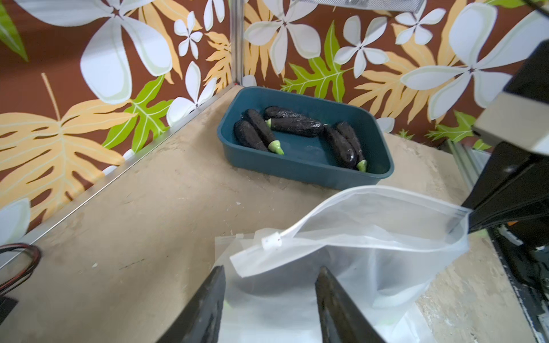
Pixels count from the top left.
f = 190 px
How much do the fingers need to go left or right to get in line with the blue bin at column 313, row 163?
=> It's 7.3cm to the right.
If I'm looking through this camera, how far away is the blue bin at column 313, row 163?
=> Somewhere near 34.7cm.
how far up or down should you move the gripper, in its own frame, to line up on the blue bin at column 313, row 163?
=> It's 6.1cm down.
